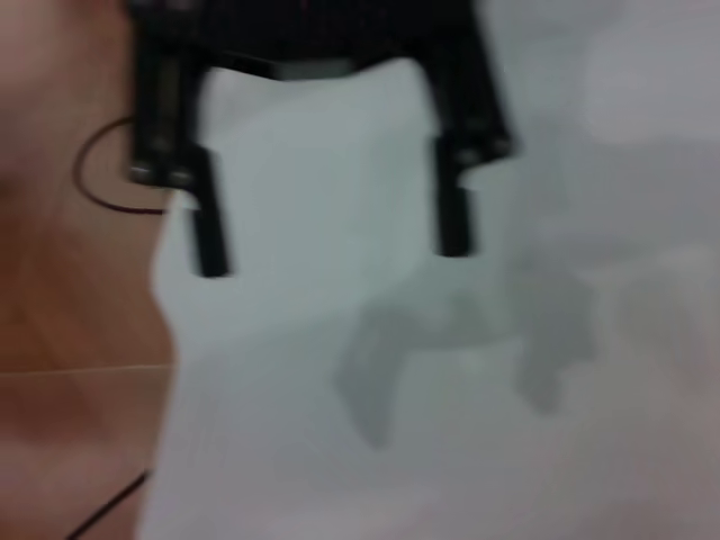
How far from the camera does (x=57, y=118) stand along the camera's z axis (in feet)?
5.876

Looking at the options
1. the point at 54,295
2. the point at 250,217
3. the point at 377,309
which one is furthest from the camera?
the point at 54,295

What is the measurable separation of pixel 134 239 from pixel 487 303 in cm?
134.5

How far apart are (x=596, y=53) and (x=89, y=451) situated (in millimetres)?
1184

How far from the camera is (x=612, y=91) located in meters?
0.363

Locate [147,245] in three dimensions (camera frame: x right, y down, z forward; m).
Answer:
(-0.479, -0.057, 1.492)

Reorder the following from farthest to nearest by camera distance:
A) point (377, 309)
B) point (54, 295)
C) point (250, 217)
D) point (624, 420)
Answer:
point (54, 295), point (250, 217), point (377, 309), point (624, 420)

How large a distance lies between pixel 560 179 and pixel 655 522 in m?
0.163

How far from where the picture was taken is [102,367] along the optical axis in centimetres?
133.3

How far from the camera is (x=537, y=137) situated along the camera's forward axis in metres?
0.352

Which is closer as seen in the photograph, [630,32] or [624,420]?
[624,420]

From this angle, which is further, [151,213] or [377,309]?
[151,213]

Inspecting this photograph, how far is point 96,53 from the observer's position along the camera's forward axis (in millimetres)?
1933

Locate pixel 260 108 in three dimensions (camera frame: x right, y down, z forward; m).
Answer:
(-0.063, -0.095, 0.399)

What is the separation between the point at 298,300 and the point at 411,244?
59 millimetres

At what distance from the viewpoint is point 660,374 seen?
0.874 feet

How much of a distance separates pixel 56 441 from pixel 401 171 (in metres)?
1.177

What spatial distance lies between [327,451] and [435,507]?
0.047 metres

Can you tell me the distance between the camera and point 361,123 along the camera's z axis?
379 mm

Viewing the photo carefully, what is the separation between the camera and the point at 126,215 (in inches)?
61.58

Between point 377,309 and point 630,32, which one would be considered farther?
point 630,32

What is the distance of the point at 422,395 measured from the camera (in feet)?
0.904

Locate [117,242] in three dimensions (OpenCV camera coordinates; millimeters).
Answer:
(-553, -65, 1516)
